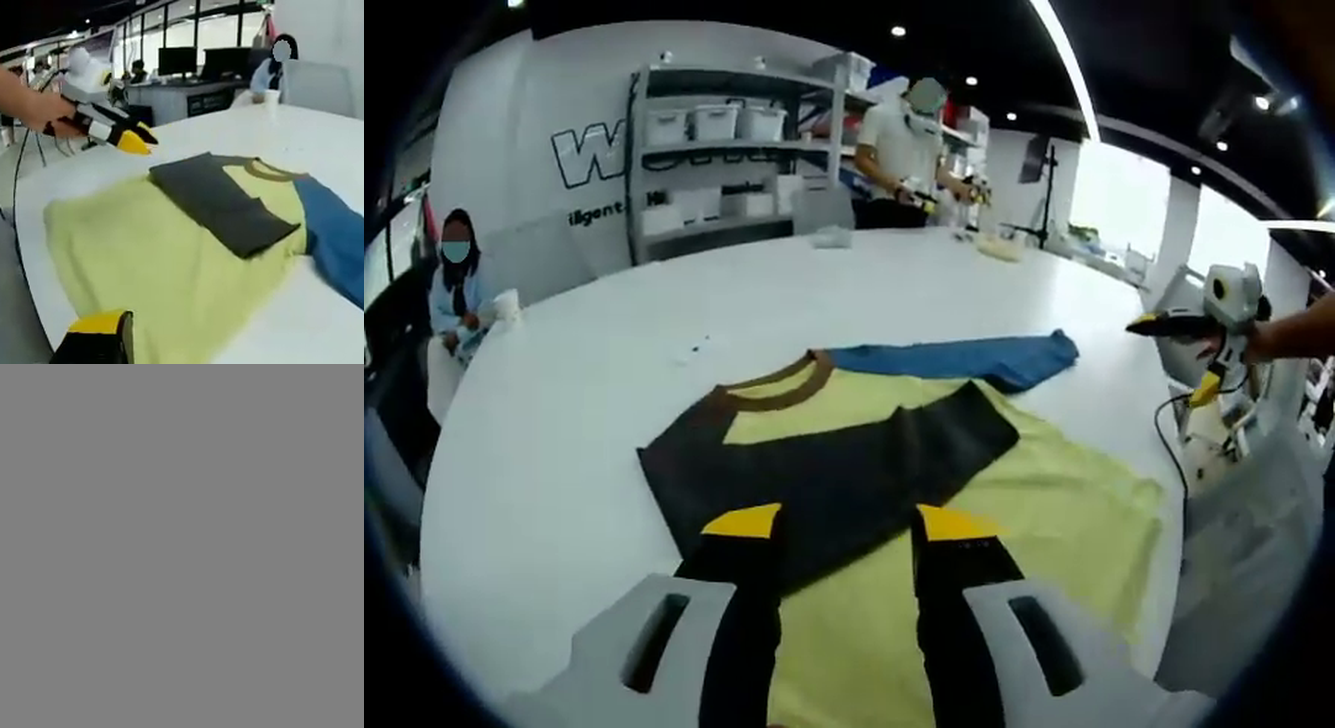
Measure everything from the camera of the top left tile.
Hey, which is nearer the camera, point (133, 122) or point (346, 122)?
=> point (133, 122)
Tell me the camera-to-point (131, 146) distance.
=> 383 mm
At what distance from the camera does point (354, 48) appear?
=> 1960 mm
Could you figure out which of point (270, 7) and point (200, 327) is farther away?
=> point (270, 7)
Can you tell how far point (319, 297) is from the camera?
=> 214 mm
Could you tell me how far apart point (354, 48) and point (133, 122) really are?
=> 2632 mm
